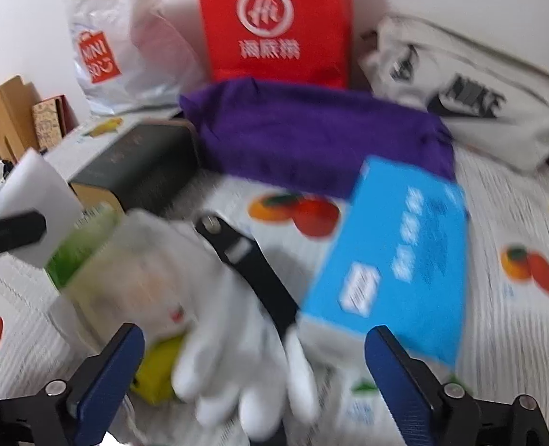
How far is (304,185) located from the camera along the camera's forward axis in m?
0.284

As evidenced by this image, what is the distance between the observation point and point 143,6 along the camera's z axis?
34.2 cm

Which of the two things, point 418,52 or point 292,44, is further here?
point 292,44

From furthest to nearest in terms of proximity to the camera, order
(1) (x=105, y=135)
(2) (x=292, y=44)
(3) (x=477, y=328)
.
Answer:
1. (1) (x=105, y=135)
2. (2) (x=292, y=44)
3. (3) (x=477, y=328)

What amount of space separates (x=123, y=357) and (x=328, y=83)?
1.473 ft

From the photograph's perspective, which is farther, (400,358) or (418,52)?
(418,52)

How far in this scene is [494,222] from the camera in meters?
0.255

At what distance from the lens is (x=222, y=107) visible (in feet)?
1.398

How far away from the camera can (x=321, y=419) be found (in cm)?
14.3

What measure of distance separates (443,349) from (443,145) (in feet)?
0.851

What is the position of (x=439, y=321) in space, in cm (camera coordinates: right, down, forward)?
(8.5, 4.8, 12.8)

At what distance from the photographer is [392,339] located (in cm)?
9.4

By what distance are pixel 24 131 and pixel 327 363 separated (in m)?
1.063

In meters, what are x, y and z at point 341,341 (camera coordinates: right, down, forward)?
(0.034, 0.058, 0.137)

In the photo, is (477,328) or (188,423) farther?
(477,328)

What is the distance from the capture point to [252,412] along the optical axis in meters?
0.131

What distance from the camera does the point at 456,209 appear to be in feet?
0.602

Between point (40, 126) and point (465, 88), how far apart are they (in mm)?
1090

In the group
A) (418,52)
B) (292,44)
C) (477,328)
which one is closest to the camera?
(477,328)

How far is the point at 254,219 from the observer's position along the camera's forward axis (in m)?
0.267

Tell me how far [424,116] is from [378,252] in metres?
0.303

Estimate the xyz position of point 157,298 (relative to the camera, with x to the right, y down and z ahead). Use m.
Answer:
(-0.071, 0.045, 0.165)

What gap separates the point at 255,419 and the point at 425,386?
9.7 centimetres
